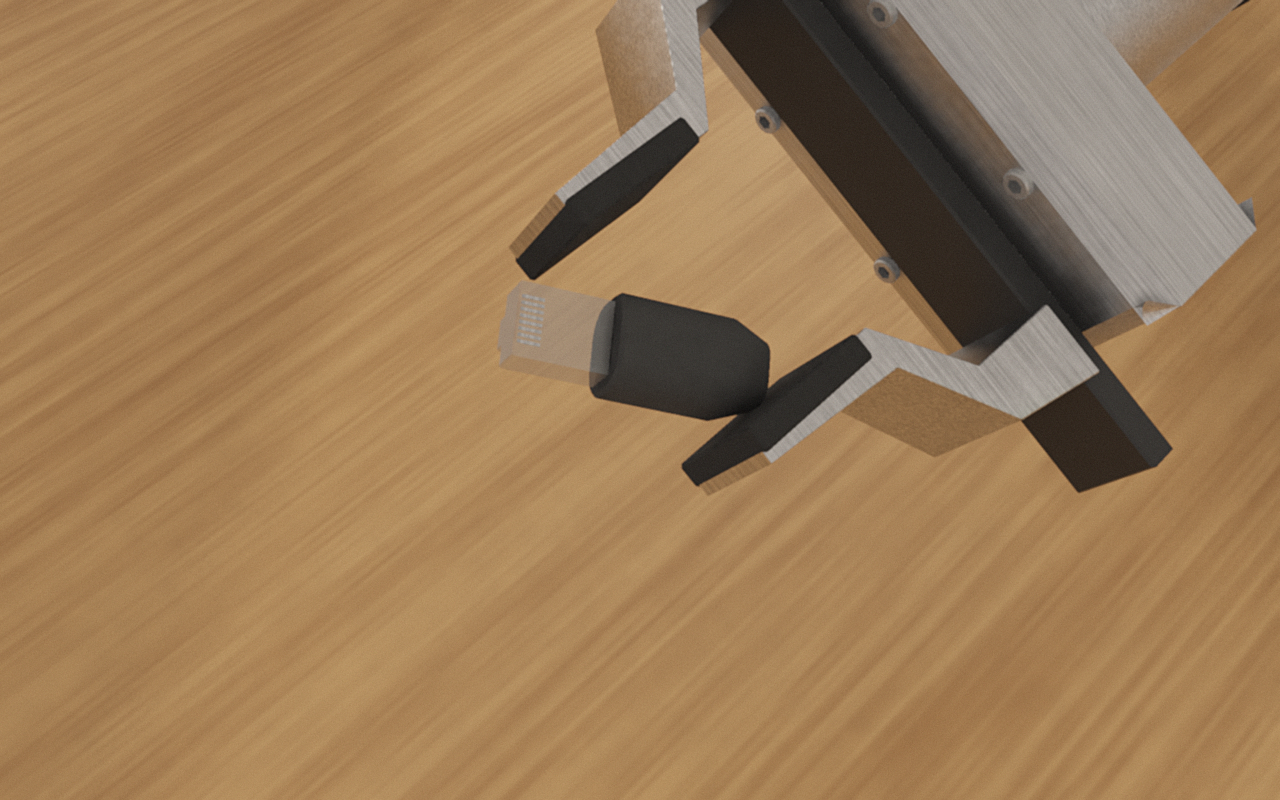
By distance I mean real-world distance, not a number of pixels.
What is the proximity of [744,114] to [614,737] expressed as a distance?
0.198 metres

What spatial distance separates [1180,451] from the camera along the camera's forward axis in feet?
1.157

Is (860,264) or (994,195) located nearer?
(994,195)

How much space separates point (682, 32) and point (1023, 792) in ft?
0.502

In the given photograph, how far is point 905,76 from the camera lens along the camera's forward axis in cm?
25.5

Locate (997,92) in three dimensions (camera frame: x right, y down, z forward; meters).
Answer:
(0.055, -0.047, 0.247)

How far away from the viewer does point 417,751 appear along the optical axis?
307 millimetres

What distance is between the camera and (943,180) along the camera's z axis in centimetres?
25.8

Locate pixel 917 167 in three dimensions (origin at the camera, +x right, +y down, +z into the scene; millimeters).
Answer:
(44, -37, 257)

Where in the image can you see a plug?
(636,351)

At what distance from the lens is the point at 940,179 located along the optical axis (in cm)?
25.8

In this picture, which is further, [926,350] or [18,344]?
[18,344]

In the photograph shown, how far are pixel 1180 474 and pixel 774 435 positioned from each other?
153mm

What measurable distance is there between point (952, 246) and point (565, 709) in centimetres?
11.9

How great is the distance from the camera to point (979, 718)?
12.13 inches

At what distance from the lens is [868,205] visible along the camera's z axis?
0.271 meters

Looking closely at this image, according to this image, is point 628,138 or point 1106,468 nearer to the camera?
point 628,138

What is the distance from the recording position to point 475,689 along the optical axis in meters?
0.316
